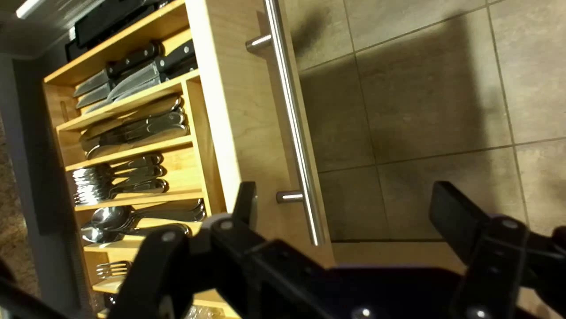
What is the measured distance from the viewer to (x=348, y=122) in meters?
1.042

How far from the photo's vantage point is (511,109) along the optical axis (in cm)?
80.7

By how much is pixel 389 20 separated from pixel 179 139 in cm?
81.5

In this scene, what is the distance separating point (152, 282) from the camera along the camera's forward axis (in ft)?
0.286

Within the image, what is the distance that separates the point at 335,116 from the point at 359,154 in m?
0.145

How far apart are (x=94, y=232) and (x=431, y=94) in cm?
85.6

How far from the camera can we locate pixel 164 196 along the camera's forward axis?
38.7cm

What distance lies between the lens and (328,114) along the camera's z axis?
107.5cm

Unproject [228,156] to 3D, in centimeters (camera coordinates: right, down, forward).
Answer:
(-4.2, -0.3, 23.9)

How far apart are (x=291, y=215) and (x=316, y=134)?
84.6cm

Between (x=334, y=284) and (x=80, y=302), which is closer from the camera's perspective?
(x=334, y=284)

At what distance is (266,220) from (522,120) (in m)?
0.823

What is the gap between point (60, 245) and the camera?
538 mm

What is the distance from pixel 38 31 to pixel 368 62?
0.802 m

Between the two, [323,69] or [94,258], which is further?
[323,69]

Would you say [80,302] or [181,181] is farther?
[80,302]

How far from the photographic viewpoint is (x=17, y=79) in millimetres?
502

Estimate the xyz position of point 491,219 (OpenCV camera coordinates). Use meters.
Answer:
(0.077, 0.022, 0.121)

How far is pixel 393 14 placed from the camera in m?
0.926

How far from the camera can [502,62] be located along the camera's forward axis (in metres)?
0.805

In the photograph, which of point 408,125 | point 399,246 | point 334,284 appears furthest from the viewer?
point 408,125

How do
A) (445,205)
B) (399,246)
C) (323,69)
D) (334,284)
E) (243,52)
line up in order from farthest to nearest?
(323,69) > (399,246) > (243,52) > (445,205) > (334,284)

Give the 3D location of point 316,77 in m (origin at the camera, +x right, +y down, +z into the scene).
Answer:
(0.106, -0.276, 1.081)
